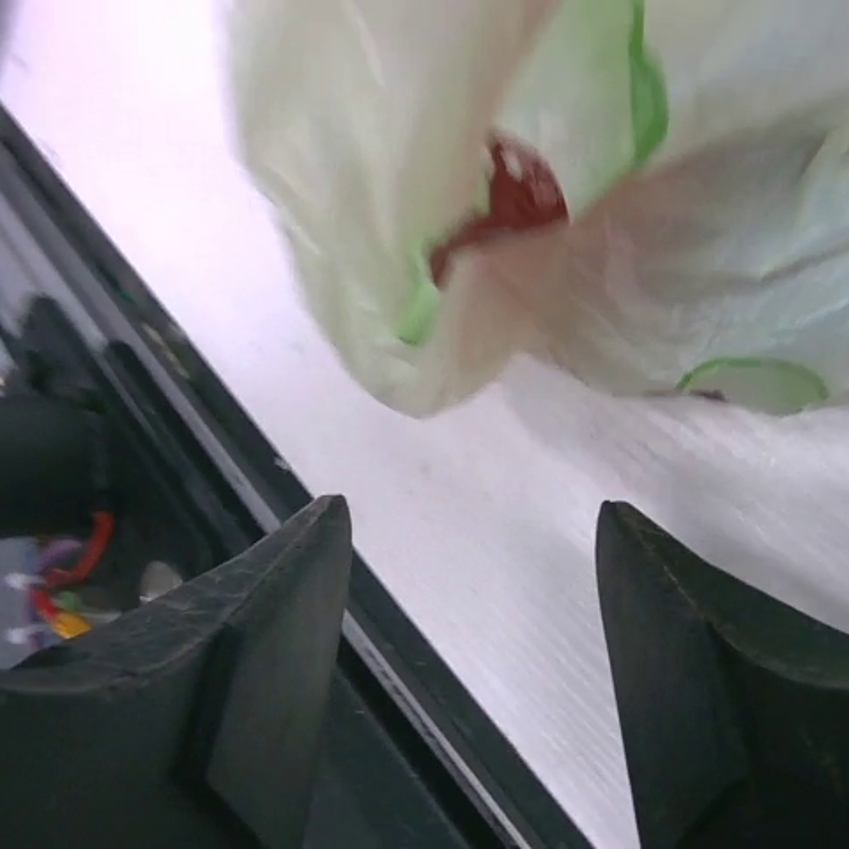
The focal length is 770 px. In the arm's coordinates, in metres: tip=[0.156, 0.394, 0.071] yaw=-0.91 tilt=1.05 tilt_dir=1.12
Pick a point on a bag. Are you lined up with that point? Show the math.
Bag: at (803, 213)
Where the gripper would land if lowered straight down: (624, 497)
Error right in the image ≈ 0.061 m
Error up in the image ≈ 0.050 m
Image right, in the arm's axes = (cos(yaw), sin(yaw)) = (cos(-0.91), sin(-0.91)) = (0.614, -0.790)
Image up, in the arm's axes = (-sin(yaw), cos(yaw)) = (0.790, 0.614)
Move = error right · image right + error up · image up = 0.061 · (0.614, -0.790) + 0.050 · (0.790, 0.614) = (0.077, -0.017) m
Target = tip + move = (0.156, 0.394) + (0.077, -0.017) = (0.233, 0.377) m
Distance to move = √(0.077² + (-0.017)²) = 0.079 m
Lined up (within 0.02 m)? 0.079 ≥ 0.02, so no
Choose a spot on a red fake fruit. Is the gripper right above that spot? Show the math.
Red fake fruit: at (512, 191)
Where the gripper would land if lowered straight down: (624, 497)
Error right in the image ≈ 0.028 m, ignoring height (the point only appears left of the landing spot because of the viewpoint)
Error up in the image ≈ 0.052 m
Image right, in the arm's axes = (cos(yaw), sin(yaw)) = (cos(-0.91), sin(-0.91)) = (0.614, -0.790)
Image up, in the arm's axes = (-sin(yaw), cos(yaw)) = (0.790, 0.614)
Move = error right · image right + error up · image up = 0.028 · (0.614, -0.790) + 0.052 · (0.790, 0.614) = (0.058, 0.010) m
Target = tip + move = (0.156, 0.394) + (0.058, 0.010) = (0.214, 0.404) m
Distance to move = √(0.058² + 0.010²) = 0.059 m
Lined up (within 0.02 m)? 0.059 ≥ 0.02, so no
